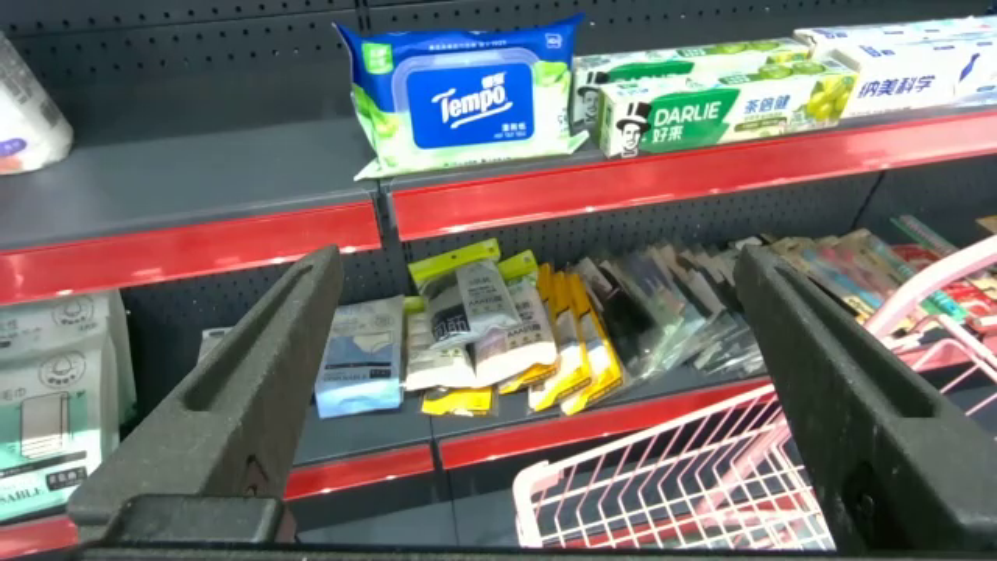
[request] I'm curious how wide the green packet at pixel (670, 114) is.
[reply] 5.6 cm
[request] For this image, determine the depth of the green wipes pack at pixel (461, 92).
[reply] 38.9 cm
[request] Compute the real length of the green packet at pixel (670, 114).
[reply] 22.5 cm
